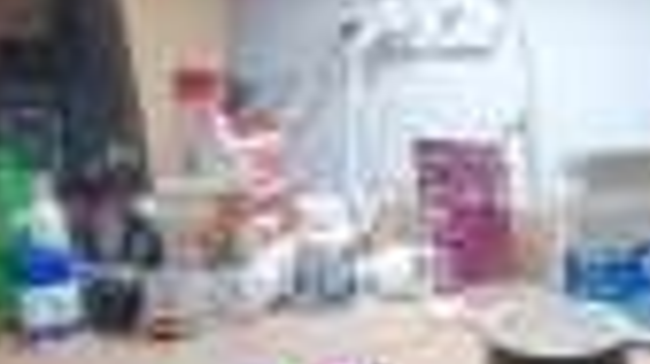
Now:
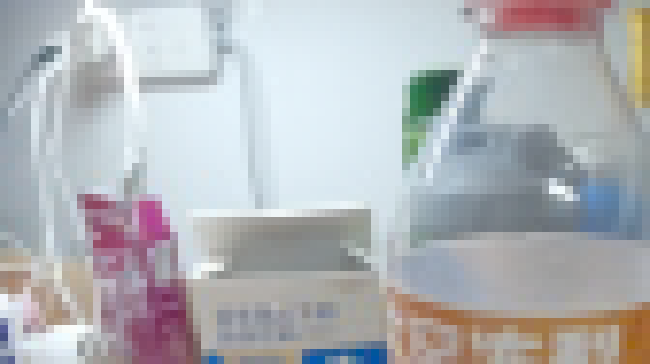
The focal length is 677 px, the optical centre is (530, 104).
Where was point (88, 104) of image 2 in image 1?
[372, 69]
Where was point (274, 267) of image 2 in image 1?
[620, 185]
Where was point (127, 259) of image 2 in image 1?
[461, 191]
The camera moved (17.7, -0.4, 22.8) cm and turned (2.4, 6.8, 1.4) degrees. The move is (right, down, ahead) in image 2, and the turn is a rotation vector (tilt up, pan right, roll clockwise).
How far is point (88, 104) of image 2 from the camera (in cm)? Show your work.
Match in image 1: (372, 69)
Lens distortion: too large to triangulate
Depth by eye ≈ 64.8 cm
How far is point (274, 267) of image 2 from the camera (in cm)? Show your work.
Match in image 1: (620, 185)
Lens distortion: too large to triangulate
Depth by eye ≈ 41.7 cm
